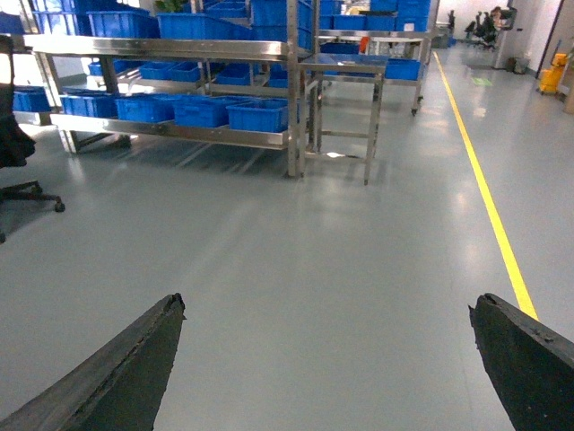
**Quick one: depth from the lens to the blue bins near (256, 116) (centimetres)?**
It's 231 cm away.

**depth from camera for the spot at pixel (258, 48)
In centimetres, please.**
About 209 cm from the camera.

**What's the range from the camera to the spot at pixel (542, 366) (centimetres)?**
8 cm or so.

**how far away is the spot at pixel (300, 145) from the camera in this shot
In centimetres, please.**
It's 249 cm away.

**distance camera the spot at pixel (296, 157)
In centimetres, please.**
I'd estimate 252 cm.

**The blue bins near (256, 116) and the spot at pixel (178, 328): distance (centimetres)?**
Straight line: 234 cm.

